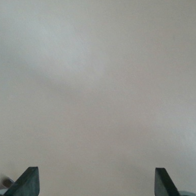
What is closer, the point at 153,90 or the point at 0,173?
the point at 153,90

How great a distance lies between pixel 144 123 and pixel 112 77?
0.119 metres

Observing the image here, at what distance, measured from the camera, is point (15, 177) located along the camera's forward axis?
44.6cm

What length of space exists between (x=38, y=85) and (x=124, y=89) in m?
0.186

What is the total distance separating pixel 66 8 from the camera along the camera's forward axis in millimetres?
425

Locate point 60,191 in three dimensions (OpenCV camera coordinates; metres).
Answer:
(-0.084, 0.208, 0.435)

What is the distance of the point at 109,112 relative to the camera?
1.378 ft

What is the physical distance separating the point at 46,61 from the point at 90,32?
11.1cm

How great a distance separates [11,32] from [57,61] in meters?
0.118

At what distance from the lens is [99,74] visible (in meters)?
0.420

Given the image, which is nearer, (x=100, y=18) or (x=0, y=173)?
(x=100, y=18)

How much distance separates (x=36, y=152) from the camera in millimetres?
439

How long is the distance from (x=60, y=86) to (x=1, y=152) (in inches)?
7.84

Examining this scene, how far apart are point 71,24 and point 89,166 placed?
0.308 m

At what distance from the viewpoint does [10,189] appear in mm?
119

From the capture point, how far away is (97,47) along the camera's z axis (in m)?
0.420

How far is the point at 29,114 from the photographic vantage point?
439mm

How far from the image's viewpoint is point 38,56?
434mm

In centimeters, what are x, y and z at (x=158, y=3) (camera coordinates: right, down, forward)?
(12.5, -19.5, 40.4)

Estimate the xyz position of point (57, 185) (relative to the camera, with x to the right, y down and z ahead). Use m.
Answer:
(-0.089, 0.194, 0.436)

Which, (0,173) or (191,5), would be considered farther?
(0,173)
